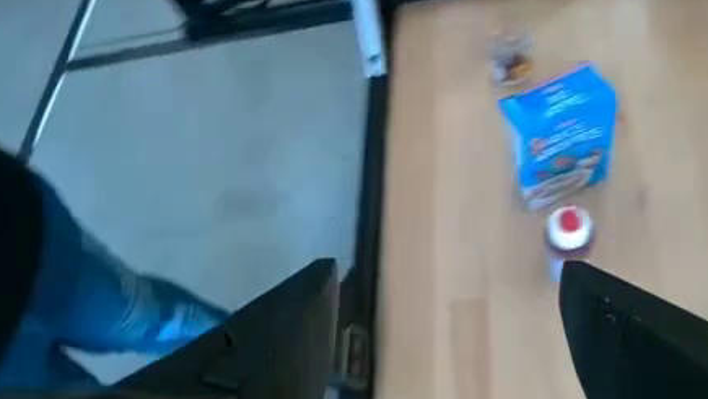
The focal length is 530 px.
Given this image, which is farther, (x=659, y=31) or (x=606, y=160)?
(x=659, y=31)

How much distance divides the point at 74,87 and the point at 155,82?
1.310 ft

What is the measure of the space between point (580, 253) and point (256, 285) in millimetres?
1258

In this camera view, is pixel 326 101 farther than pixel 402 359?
Yes

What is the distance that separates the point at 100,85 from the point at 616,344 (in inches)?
94.31

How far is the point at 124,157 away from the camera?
6.400 ft

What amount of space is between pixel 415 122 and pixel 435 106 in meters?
0.03

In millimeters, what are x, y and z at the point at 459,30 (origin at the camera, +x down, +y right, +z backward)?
(-193, 122, -592)

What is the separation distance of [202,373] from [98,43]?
101.66 inches

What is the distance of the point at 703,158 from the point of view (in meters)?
0.43

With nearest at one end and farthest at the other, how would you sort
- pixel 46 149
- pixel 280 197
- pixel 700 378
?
pixel 700 378 < pixel 280 197 < pixel 46 149

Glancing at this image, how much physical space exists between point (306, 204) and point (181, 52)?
0.94m

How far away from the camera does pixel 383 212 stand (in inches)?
20.53

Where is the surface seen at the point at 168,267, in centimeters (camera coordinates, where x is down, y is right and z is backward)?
(20.7, -55.8, -166.5)

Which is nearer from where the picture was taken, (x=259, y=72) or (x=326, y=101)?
(x=326, y=101)

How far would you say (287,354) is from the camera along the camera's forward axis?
0.07 meters

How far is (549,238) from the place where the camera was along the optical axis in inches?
14.36

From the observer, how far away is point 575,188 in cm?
45.1

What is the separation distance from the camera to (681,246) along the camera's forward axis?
0.41 metres

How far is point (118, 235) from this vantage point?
1.79 m

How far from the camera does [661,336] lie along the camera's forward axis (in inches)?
2.69

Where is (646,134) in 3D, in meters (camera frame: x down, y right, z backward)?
(-0.060, 0.270, -0.461)

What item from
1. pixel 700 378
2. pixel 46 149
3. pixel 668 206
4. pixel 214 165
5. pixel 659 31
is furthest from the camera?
pixel 46 149
